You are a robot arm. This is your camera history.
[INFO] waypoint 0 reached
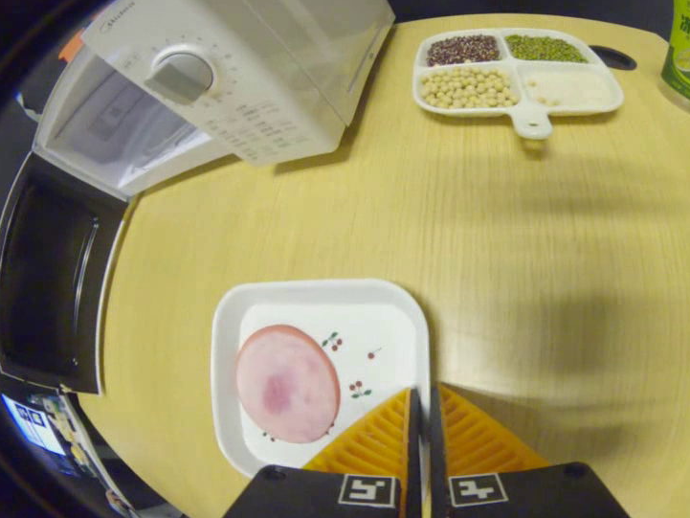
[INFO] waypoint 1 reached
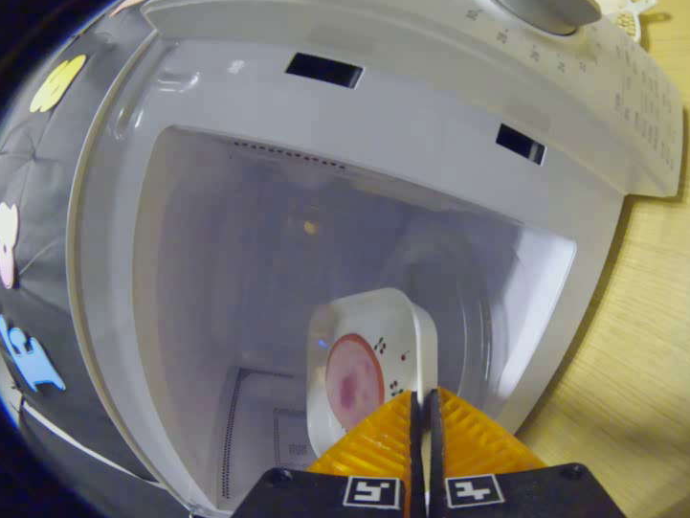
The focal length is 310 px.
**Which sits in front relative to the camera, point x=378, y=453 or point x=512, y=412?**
Point x=378, y=453, it seems.

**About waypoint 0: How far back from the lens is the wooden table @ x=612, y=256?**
Around 11.4 cm.

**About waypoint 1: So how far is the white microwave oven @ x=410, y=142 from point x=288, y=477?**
Straight line: 11.9 cm.

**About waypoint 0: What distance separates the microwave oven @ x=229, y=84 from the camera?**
13.6 cm.

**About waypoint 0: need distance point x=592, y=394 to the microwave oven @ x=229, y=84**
~26.3 cm

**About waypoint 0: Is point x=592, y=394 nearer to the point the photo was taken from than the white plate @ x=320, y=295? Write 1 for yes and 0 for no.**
1

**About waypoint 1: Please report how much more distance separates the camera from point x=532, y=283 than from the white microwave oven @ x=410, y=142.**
That's about 4.6 cm.

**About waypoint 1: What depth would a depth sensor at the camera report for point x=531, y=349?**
That's 12.5 cm.

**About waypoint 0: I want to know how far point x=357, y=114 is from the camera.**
Close to 23.5 cm.

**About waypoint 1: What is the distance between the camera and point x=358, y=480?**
Depth: 6.1 cm.

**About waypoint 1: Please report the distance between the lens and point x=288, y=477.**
Roughly 6.3 cm from the viewpoint.

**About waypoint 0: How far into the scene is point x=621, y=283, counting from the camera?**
About 10.8 cm.

